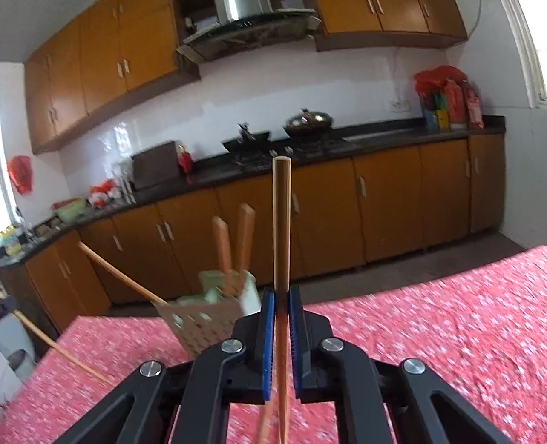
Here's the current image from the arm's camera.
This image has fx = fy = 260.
Input: What's the distance to point (413, 260) from the camera position? Use m. Digits only.
Output: 1.53
Input: How far is point (74, 228) from where the picture was taken? Use m. Digits only.
Output: 1.54
Input: What distance is point (430, 355) from the camera at? Use m. Digits only.
Output: 0.28
Input: How far back from the lens is point (347, 230)? Use m. Digits only.
Output: 1.50
Input: Which lies at a shorter distance from the camera: point (127, 116) or point (112, 69)?
Output: point (112, 69)
Input: point (195, 72) further than 0.8m from cam
Write 1 for yes and 0 for no.
Output: 1
Input: For the log: distance between point (195, 72) and point (74, 228)? Use m. Digits only.
Output: 1.45
